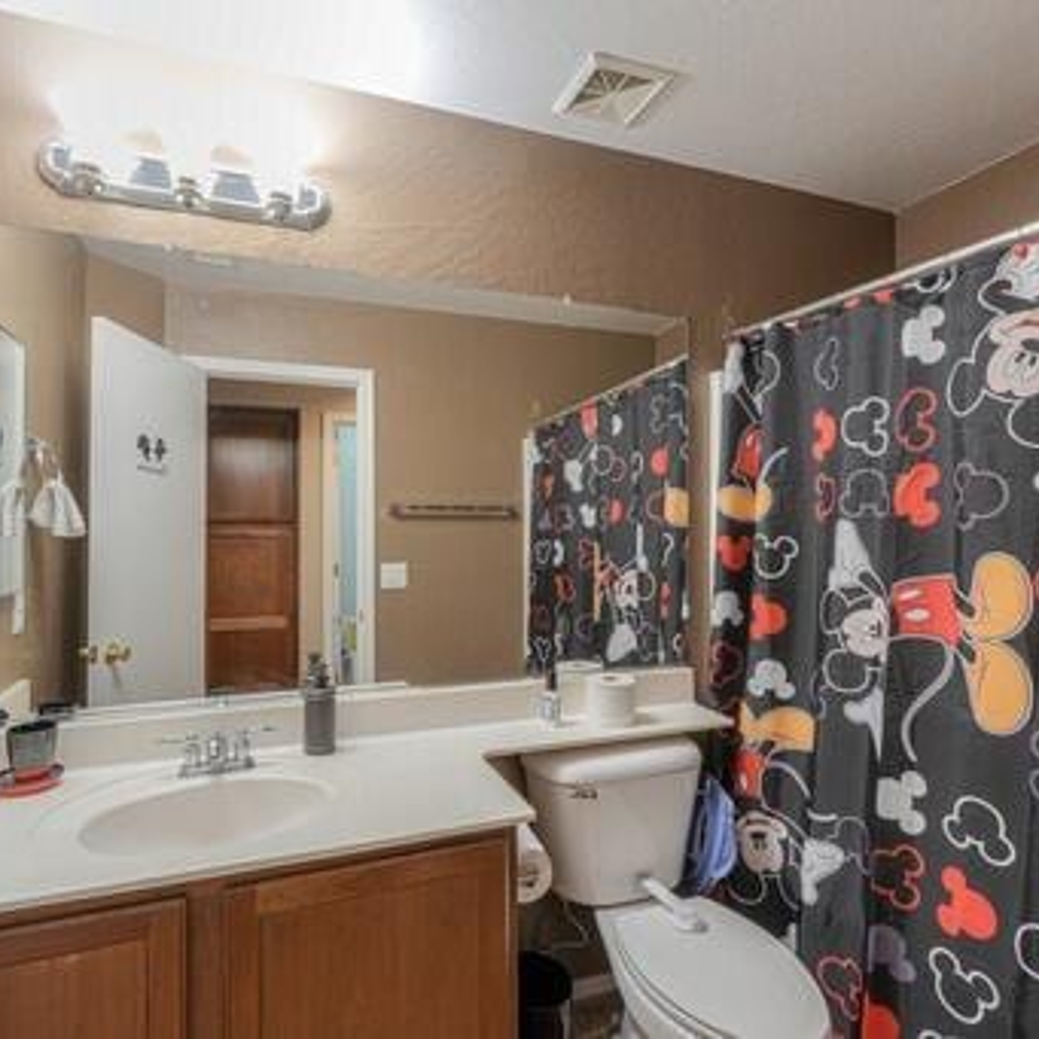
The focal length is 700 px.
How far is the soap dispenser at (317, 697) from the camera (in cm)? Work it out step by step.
Endpoints: (318, 652), (319, 756)
True size ≈ 22.9 cm
Size in pixels = √((319 - 318)² + (756 - 652)²) = 104 px
Distance = focal length · true size / size in pixels = 700 · 22.9 / 104 = 154.1 cm
